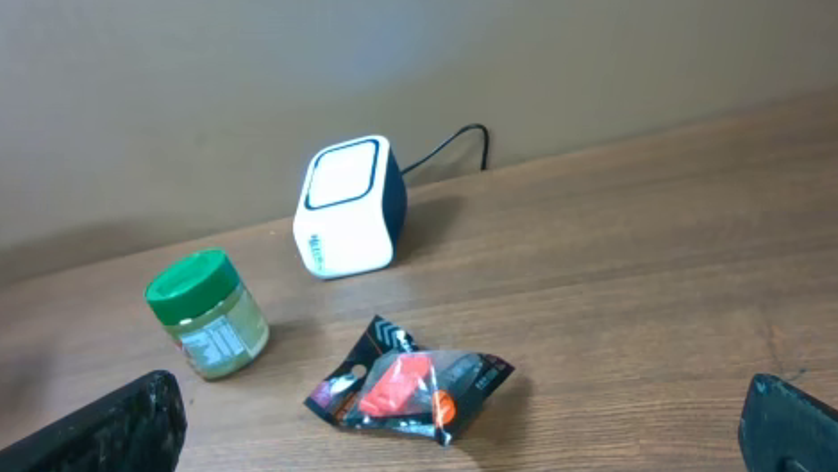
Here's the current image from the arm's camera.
Operator: Need to know: does aligning with the scanner at (349, 208) require a leftward move of the jaws? (Y/N)
Robot: Y.
Operator: Sideways distance, fingertips to the jar at (211, 313)? Tell me briefly.
Robot: Looks like 0.189 meters to the left.
Operator: How far is the jar at (211, 313) from where the picture was taken? Tell me briefly.
Robot: 0.431 meters or so.
